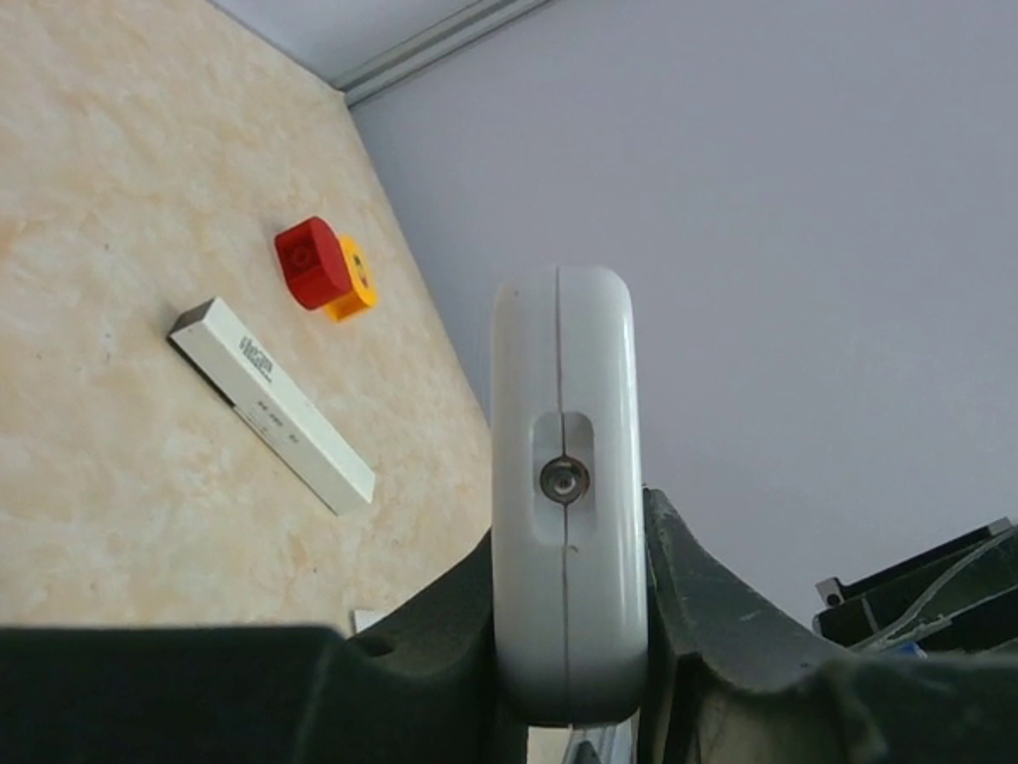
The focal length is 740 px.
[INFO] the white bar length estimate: 15.3cm
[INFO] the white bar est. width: 3.3cm
